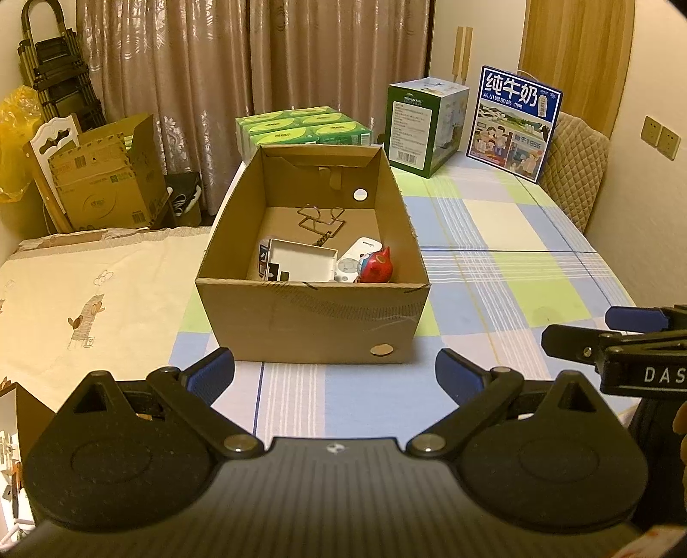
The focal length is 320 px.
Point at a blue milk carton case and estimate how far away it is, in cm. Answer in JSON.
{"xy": [513, 122], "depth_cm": 69.1}
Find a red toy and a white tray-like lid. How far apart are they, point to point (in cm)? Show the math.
Red toy: at (378, 268), depth: about 39.6 cm
White tray-like lid: at (301, 260), depth: about 39.2 cm
Offset across the image: about 9.6 cm
Depth offset = 39.6 - 39.2 = 0.4 cm
Straight-line distance = sqrt(offset across the image^2 + depth offset^2) = sqrt(9.6^2 + 0.4^2) = 9.6 cm
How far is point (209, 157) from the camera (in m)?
1.637
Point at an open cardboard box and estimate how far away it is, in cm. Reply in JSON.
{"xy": [309, 318], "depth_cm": 30.1}
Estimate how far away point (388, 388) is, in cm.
34.1
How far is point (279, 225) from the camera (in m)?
0.555
